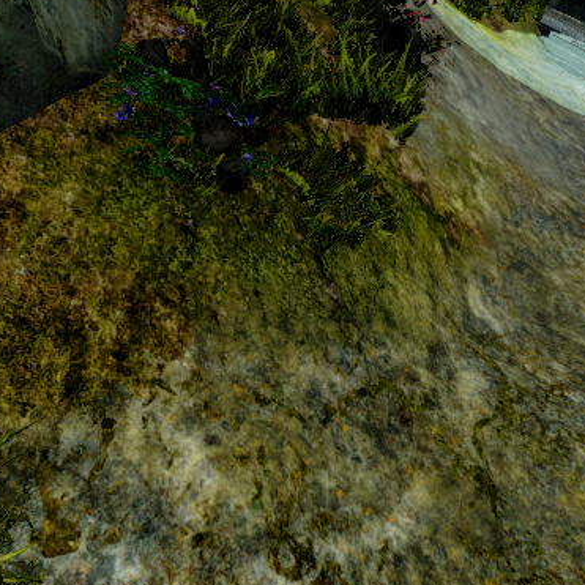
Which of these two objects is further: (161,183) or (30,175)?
(161,183)

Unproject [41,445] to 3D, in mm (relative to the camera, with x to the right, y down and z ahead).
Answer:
(-957, 561, 2006)

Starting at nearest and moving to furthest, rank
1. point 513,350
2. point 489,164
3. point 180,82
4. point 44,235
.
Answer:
point 44,235 < point 180,82 < point 513,350 < point 489,164

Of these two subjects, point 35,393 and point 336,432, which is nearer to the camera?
point 35,393

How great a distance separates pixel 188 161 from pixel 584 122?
32.6 ft

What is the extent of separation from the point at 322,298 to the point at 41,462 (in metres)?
1.87

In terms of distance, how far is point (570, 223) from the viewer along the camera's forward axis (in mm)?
6452

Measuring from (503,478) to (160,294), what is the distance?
2.33 metres

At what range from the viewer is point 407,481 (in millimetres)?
3025

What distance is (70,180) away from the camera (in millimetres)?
2654

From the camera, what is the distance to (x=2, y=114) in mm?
2515

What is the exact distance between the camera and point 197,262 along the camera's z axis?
2886 mm

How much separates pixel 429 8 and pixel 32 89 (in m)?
8.12

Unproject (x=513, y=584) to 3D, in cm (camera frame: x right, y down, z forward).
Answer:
(111, 143, 285)

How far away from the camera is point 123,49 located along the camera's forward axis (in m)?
3.39

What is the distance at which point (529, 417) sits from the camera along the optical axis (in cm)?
372

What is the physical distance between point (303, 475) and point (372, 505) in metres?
0.44

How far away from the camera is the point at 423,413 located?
3365mm

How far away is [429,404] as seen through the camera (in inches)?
135

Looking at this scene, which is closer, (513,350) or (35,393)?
(35,393)

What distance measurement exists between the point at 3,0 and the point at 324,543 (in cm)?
295

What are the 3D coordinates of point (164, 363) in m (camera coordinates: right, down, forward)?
(-0.62, 0.32, 2.50)

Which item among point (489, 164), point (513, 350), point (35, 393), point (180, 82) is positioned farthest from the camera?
point (489, 164)
